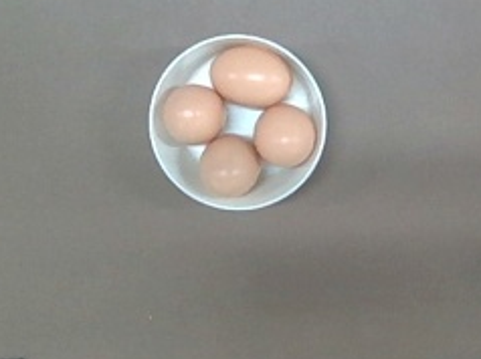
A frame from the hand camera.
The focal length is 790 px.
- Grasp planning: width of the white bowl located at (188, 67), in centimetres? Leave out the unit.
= 12.0
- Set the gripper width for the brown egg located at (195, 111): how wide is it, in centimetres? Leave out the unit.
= 4.2
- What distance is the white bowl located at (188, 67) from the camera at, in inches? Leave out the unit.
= 21.3
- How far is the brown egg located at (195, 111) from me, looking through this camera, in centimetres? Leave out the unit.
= 52.1
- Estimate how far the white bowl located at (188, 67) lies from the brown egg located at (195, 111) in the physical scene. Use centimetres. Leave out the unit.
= 3.7
